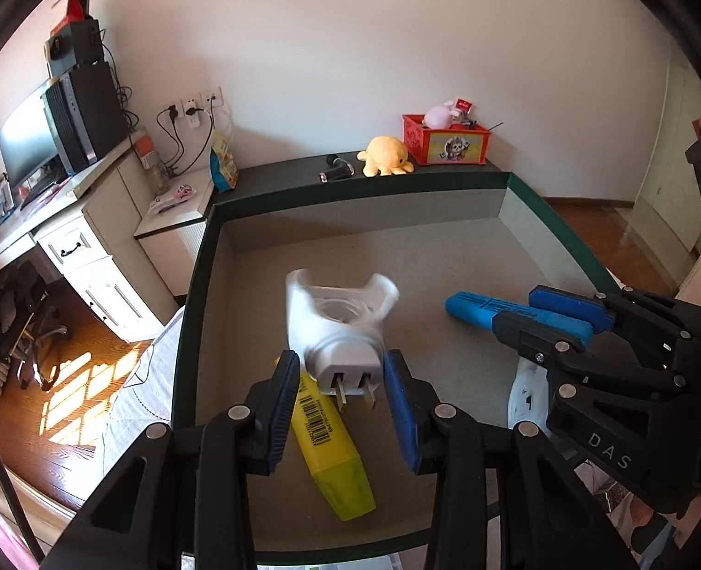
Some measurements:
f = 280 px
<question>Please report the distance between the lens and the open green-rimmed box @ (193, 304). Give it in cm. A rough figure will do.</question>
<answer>14cm, roughly.</answer>
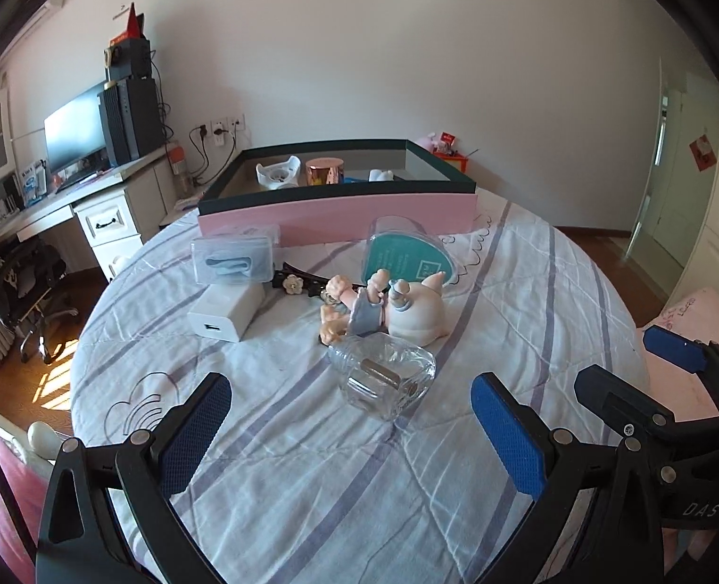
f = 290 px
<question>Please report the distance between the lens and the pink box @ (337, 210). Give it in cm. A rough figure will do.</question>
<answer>26cm, roughly.</answer>
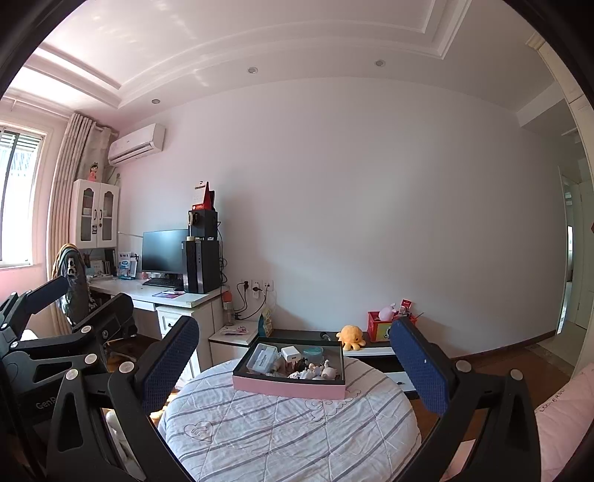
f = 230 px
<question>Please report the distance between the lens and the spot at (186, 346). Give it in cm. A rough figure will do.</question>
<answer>9cm, roughly.</answer>
